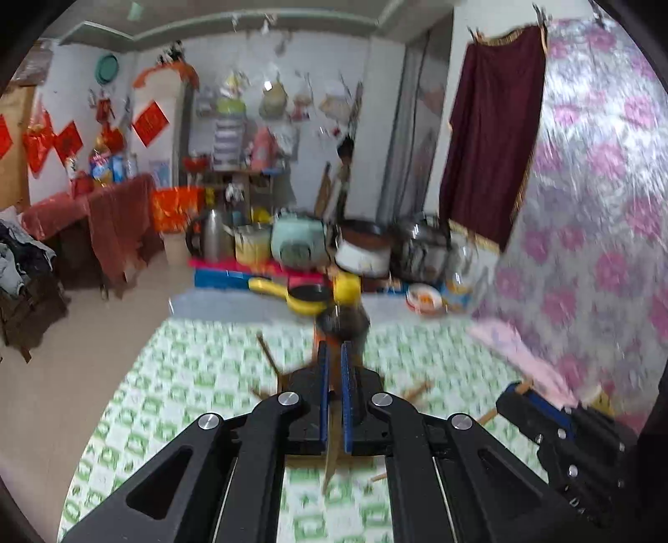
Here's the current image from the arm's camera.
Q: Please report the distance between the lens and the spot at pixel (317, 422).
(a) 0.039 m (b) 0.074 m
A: (b)
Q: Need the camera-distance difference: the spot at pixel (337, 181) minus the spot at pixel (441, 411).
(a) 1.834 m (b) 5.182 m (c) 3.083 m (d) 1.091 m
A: (a)
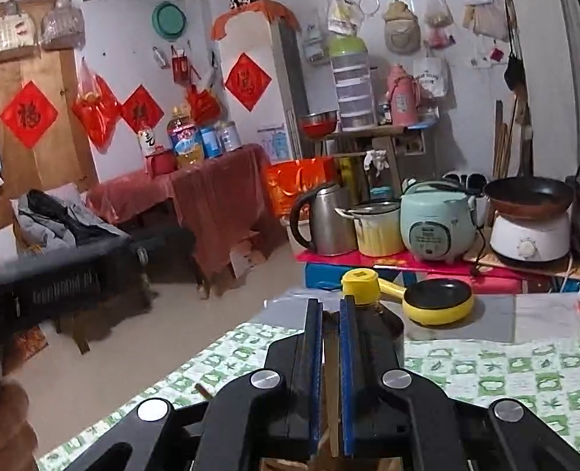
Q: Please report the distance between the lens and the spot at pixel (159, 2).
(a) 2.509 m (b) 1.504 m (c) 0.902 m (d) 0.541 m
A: (a)
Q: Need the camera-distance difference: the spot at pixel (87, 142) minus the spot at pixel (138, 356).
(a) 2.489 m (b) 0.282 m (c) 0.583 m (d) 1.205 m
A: (c)
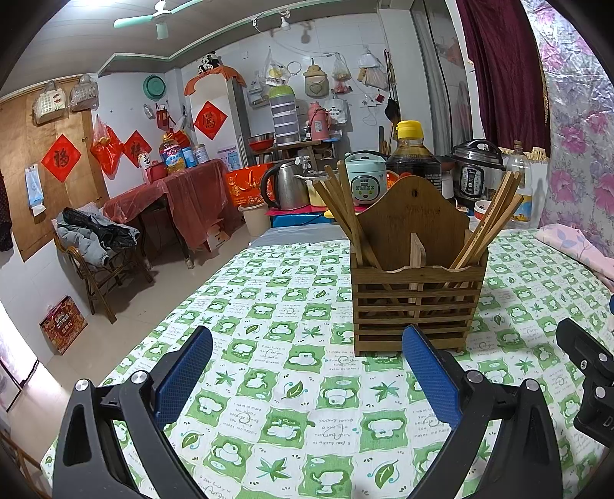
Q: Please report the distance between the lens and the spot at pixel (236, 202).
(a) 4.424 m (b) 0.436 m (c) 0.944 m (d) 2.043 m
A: (d)
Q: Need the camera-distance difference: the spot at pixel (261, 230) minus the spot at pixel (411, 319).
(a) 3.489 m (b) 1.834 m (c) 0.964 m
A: (b)
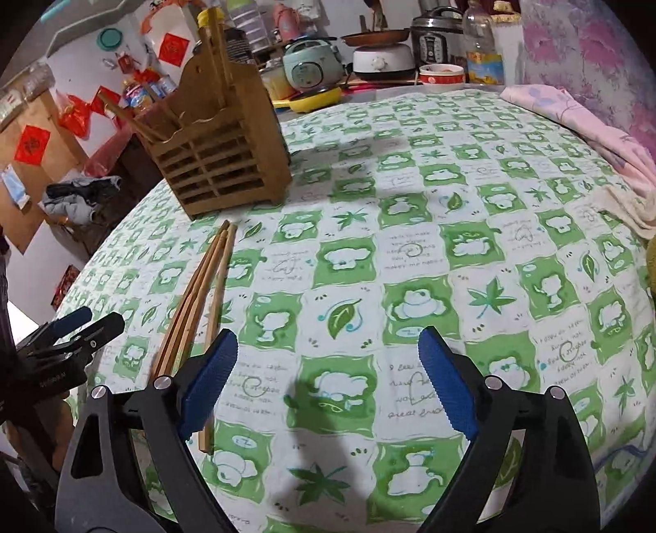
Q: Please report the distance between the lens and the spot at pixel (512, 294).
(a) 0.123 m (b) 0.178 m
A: (a)
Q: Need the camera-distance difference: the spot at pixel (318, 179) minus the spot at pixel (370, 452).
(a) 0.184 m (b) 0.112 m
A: (a)
